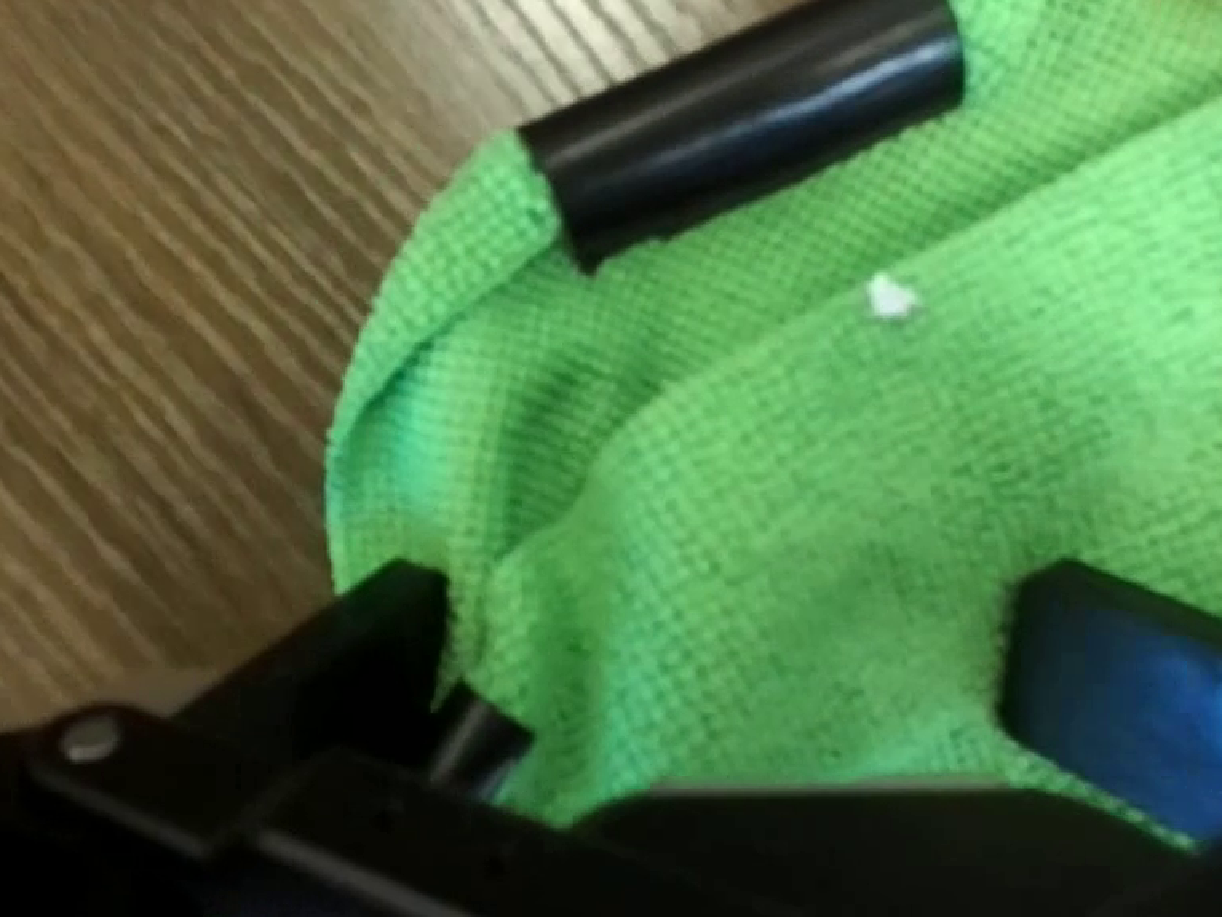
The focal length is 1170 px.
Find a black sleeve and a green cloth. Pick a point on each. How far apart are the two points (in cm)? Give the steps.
Black sleeve: pixel (751, 115), depth ≈ 13.9 cm
Green cloth: pixel (960, 440), depth ≈ 14.2 cm
Offset in the image plane ≈ 4.7 cm
Depth offset = 14.2 − 13.9 = 0.3 cm
Straight-line distance = √(offset in the image plane² + depth offset²) = √(4.7² + 0.3²) = 4.7 cm
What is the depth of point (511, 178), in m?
0.140
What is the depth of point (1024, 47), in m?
0.147
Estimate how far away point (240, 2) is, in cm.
15.5
